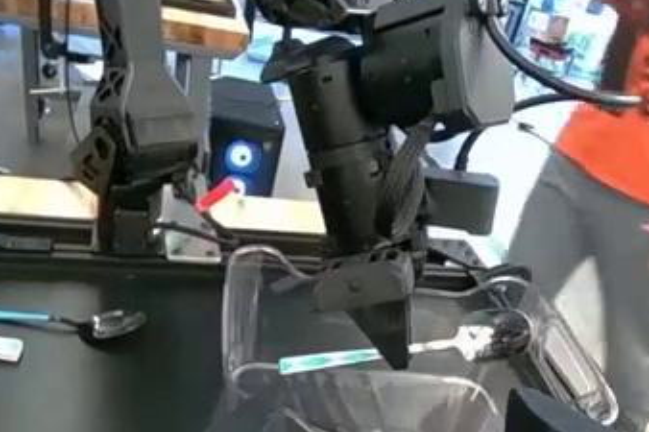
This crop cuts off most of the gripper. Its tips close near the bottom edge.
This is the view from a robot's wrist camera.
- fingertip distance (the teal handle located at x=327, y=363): 42cm.
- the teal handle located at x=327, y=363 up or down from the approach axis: Down.
